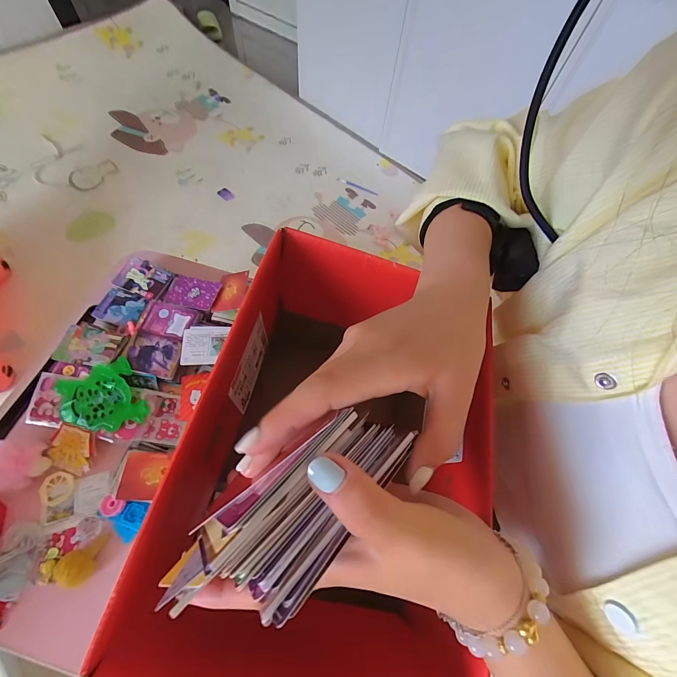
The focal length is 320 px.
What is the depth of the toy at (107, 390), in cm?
47.7
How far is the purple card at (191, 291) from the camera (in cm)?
57.5
